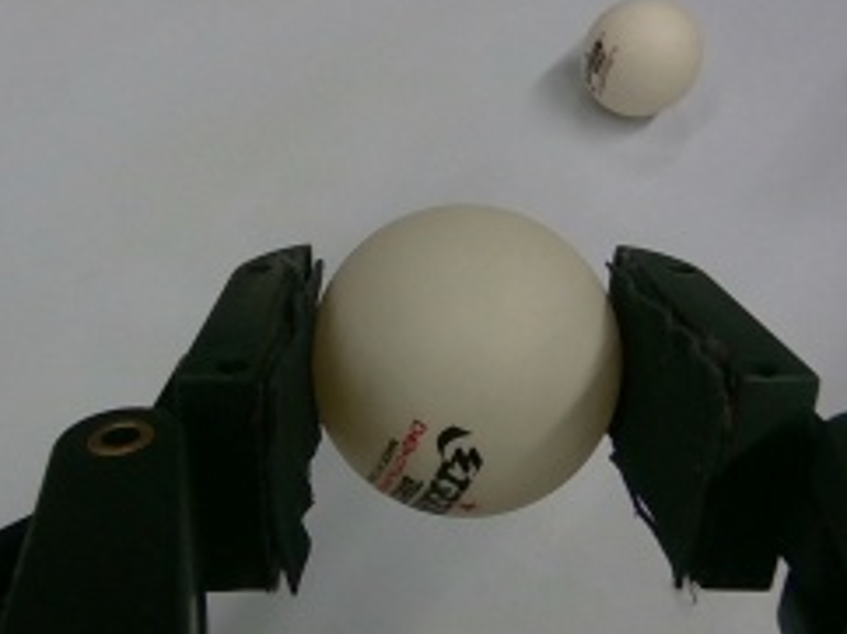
The ping-pong ball at (642, 47) is approximately 4 cm in width.
